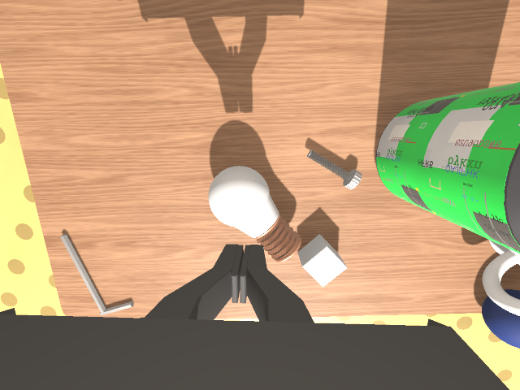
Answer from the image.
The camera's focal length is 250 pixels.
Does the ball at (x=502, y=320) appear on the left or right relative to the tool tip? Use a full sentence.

The ball at (x=502, y=320) lies to the gripper's right.

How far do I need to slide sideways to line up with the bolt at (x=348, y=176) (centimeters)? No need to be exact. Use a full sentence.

The sideways correction needed to align the end effector with the bolt at (x=348, y=176) is 7 centimeters to the right.

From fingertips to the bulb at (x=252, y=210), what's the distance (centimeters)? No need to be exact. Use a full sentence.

From the end effector fingertips to the bulb at (x=252, y=210) it is 4 centimeters.

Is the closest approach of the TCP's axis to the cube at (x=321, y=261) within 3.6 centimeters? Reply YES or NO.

NO

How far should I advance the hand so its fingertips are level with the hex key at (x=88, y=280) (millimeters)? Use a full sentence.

The gripper's remaining advance to be level with the hex key at (x=88, y=280) is 70 millimeters.

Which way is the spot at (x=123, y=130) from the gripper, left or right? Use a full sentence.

The side of the gripper that the spot at (x=123, y=130) is on is the left.

